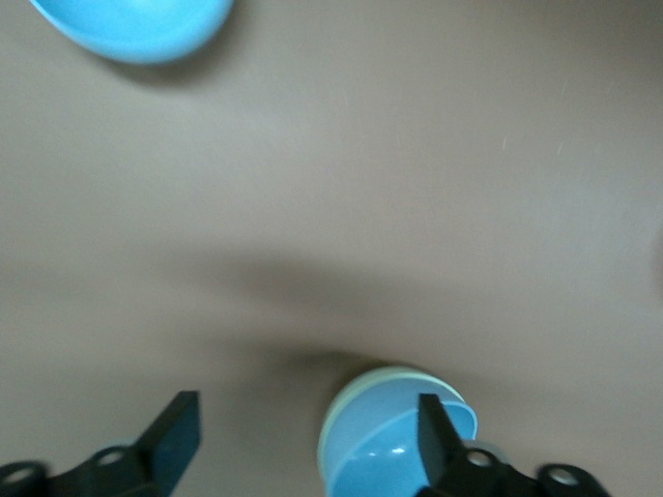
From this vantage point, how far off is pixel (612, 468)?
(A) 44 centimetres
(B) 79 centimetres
(A) 44 centimetres
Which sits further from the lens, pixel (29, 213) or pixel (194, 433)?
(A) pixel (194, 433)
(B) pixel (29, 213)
(B) pixel (29, 213)
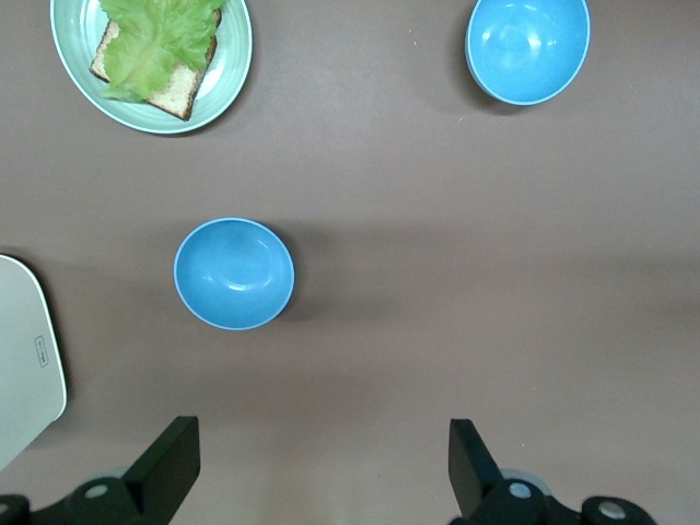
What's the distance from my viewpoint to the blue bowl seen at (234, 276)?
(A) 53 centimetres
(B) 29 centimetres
(A) 53 centimetres
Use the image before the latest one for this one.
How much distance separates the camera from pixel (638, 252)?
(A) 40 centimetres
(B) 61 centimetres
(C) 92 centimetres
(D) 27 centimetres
(A) 40 centimetres
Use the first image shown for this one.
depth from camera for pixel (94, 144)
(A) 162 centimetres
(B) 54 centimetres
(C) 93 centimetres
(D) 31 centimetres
(D) 31 centimetres
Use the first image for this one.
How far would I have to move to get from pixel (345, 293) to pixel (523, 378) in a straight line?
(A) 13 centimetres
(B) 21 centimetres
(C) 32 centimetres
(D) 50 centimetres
(B) 21 centimetres
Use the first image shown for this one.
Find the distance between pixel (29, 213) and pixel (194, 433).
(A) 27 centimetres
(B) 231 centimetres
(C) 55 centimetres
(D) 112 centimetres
(A) 27 centimetres
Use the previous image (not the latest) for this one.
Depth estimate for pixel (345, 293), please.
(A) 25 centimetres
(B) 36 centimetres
(B) 36 centimetres
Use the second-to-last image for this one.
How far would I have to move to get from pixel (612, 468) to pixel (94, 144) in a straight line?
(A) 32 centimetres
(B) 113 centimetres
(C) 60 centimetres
(C) 60 centimetres
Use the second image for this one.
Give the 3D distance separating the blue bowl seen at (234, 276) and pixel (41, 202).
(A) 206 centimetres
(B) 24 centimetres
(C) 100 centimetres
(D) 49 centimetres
(B) 24 centimetres
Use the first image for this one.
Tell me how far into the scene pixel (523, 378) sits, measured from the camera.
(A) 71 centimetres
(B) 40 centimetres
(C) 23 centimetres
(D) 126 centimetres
(B) 40 centimetres
